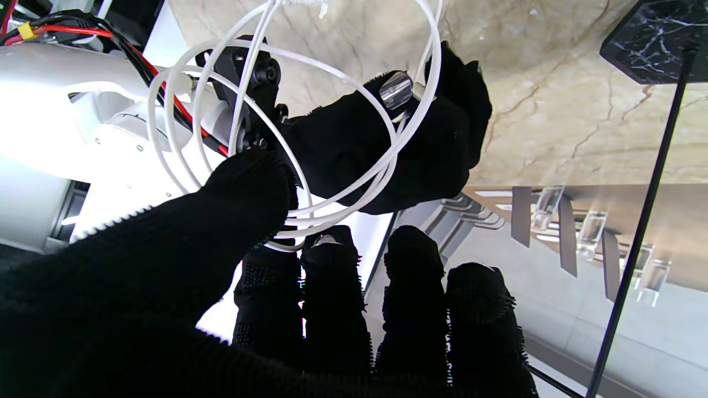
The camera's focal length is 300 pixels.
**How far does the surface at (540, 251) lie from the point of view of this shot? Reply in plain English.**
Estimated at 583 millimeters.

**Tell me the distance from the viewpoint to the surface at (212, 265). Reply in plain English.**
It's 62 millimeters away.

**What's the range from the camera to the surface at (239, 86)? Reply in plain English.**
Around 182 millimeters.

